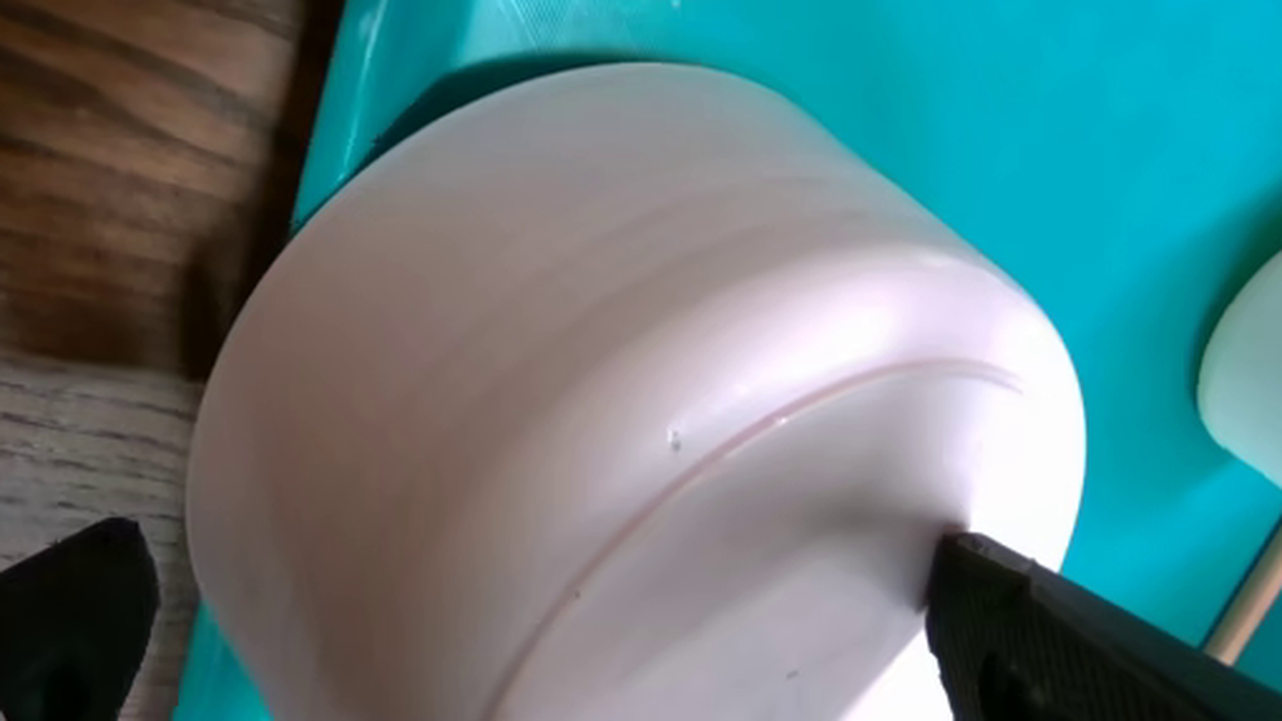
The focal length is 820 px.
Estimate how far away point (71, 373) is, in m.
0.110
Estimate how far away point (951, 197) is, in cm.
14.2
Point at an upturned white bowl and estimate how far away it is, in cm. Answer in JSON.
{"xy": [644, 375], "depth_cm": 6.8}
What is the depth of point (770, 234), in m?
0.077
